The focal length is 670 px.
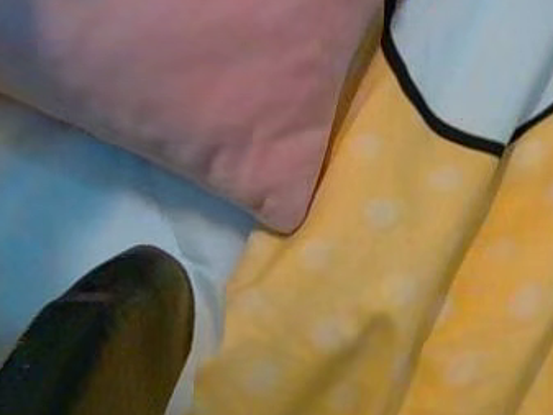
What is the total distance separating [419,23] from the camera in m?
0.29

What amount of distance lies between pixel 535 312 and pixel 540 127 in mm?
81

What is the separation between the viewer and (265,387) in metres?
0.24

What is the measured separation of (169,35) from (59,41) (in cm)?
4.4

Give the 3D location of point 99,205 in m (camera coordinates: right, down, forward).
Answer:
(-0.075, 0.000, 0.297)

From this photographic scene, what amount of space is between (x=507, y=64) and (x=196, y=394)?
0.598ft

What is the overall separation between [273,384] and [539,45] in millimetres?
180

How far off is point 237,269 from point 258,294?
2.1 centimetres

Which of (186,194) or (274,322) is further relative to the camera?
(186,194)

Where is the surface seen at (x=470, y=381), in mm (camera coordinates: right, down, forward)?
(66, 59, 219)

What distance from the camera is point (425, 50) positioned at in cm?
27.7

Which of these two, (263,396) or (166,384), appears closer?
(166,384)

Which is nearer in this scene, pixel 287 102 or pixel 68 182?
pixel 287 102

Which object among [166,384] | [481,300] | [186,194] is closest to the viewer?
[166,384]

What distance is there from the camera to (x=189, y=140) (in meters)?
0.25

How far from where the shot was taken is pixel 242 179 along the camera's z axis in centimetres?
25.1

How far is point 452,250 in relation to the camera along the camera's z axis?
0.24 metres

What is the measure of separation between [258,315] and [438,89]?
116 millimetres

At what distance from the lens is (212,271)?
27.7cm

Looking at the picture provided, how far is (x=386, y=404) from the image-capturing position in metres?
0.23

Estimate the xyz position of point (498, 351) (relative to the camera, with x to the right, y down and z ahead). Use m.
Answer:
(0.076, 0.050, 0.219)

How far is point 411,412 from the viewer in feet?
0.73

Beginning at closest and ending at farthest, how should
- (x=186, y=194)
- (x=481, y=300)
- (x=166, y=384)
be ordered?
(x=166, y=384), (x=481, y=300), (x=186, y=194)
